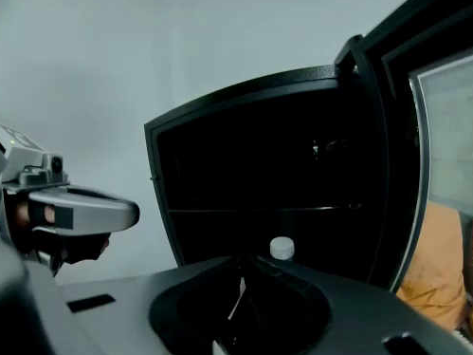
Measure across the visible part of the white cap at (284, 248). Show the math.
Physical size ≈ 4.1 cm
Opposite edges: (269, 248), (294, 248)
Size in pixels = 294 - 269 = 25 px
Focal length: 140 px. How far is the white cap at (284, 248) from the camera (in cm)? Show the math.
Distance from the camera = focal length × physical size / size in pixels = 140 × 4.1 / 25 = 23.0 cm
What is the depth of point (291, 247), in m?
0.219
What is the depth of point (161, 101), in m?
0.558
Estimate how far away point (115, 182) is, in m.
0.434
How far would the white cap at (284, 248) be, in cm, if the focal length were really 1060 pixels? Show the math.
Distance from the camera = focal length × physical size / size in pixels = 1060 × 4.1 / 25 = 173.8 cm
